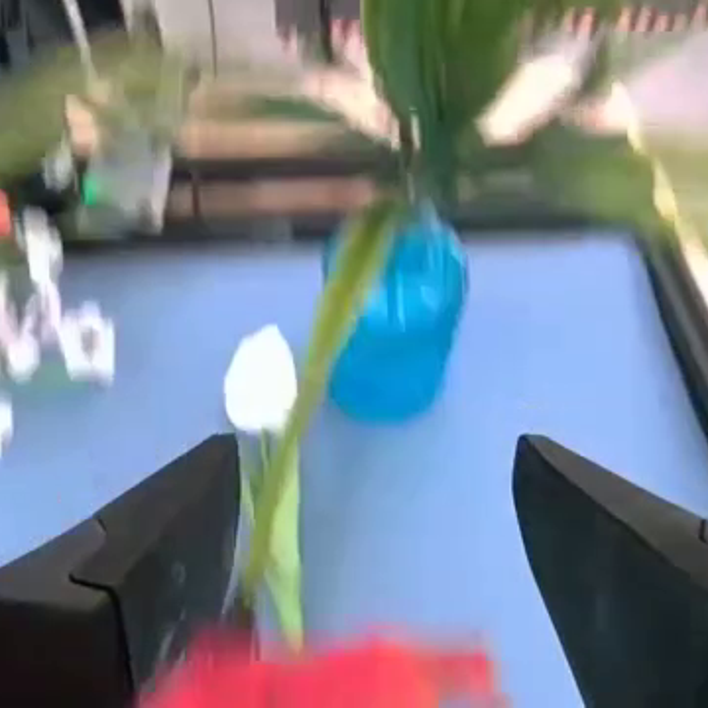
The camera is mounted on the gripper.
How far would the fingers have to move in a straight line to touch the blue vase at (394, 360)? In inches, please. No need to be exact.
roughly 7 inches
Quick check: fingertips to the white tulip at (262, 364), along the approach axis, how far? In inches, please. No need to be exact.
8 inches or so.
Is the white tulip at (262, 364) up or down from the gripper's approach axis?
You'd move down.
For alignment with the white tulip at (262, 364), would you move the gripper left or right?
Should be left.
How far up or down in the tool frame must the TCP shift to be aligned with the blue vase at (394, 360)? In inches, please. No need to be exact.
You'd move 2 inches down.
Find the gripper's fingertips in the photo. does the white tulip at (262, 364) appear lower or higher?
In the photo, the white tulip at (262, 364) appears higher than the gripper's fingertips.
